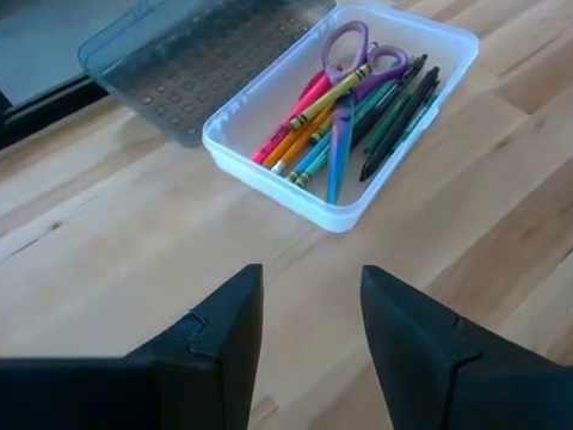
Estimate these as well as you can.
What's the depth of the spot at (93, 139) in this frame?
33.4 centimetres.
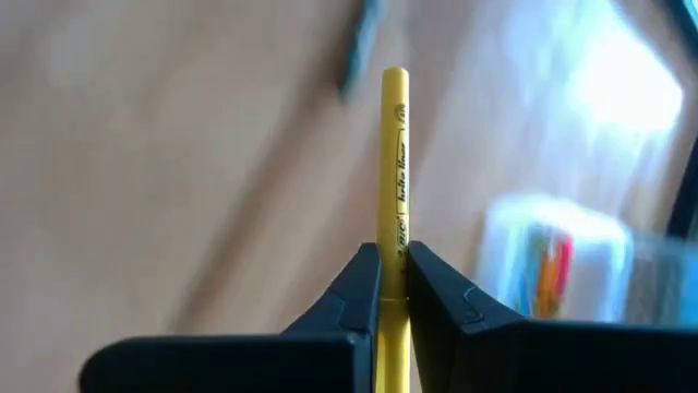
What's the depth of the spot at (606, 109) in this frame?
29.7 centimetres.
